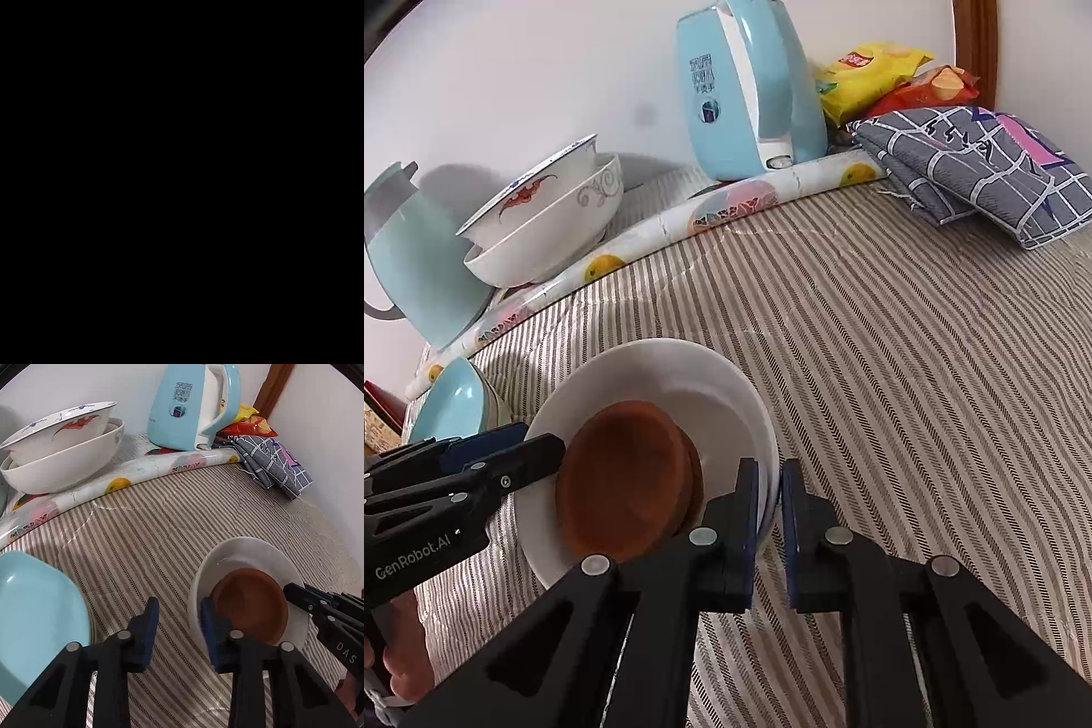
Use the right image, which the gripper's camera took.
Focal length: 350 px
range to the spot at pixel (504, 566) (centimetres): 17.2
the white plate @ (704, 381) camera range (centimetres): 14.8
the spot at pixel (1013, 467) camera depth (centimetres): 12.9
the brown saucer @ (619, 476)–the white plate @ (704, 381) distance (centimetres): 5.4
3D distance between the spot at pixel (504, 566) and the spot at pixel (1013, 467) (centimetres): 32.4
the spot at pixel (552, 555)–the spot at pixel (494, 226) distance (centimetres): 27.0
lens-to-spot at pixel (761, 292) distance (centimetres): 23.6
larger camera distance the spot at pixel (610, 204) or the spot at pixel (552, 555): spot at pixel (610, 204)
